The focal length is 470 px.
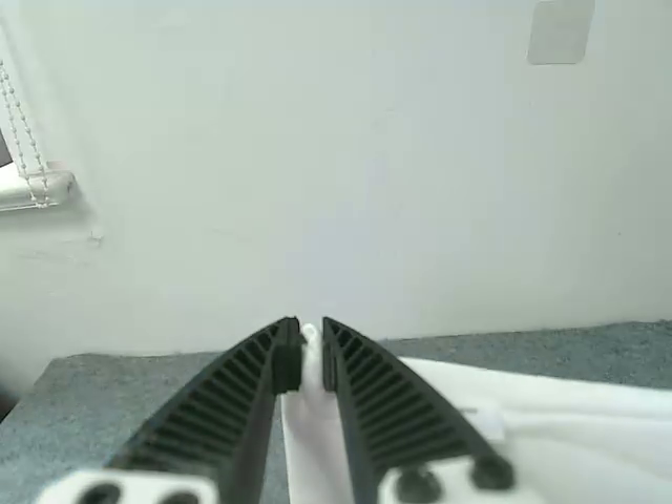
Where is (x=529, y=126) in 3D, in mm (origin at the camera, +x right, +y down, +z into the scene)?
(208, -136, 507)

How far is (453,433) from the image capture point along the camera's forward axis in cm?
8.7

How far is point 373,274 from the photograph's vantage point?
1.929 ft

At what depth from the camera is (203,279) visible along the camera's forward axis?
23.06 inches

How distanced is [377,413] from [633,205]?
1.869 feet

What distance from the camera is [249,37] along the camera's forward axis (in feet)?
1.485

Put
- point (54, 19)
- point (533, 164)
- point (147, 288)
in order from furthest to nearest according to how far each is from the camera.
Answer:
point (147, 288)
point (533, 164)
point (54, 19)

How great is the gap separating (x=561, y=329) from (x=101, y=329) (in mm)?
603

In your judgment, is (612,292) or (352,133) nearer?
(352,133)

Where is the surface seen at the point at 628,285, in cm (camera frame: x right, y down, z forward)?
(36.8, 3.9, 59.5)

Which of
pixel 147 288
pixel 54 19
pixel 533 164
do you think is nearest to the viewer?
pixel 54 19

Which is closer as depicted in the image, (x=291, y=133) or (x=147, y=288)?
(x=291, y=133)

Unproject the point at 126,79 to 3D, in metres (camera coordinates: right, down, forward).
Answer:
(-0.203, -0.171, 0.466)

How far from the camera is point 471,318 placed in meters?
0.625

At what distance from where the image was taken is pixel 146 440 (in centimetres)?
8.5

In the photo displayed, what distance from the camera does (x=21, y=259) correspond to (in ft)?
1.846

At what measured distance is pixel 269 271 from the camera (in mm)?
582

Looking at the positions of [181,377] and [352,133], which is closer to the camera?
[352,133]

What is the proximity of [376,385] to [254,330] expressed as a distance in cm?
53.6

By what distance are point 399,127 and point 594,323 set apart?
0.373m

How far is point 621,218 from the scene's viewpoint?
55.6 cm

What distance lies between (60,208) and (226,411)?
527mm

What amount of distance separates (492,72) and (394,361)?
45.1 centimetres
